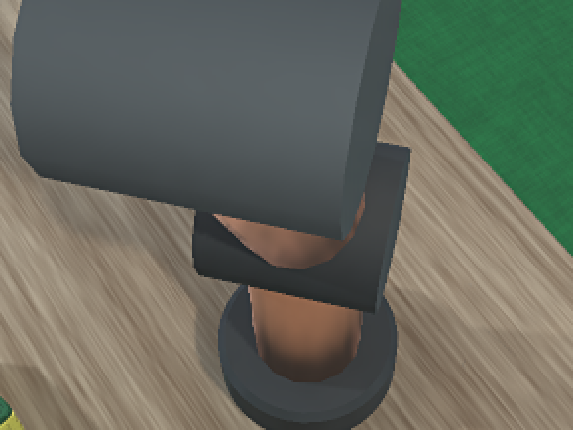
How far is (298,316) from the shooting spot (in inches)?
21.44

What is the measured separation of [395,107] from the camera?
2.448ft

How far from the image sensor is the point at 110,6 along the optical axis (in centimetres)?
26.5

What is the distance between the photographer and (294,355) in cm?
58.5

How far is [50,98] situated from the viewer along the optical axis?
271 mm

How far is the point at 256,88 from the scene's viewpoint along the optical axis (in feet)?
0.851

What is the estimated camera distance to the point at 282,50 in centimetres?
25.9
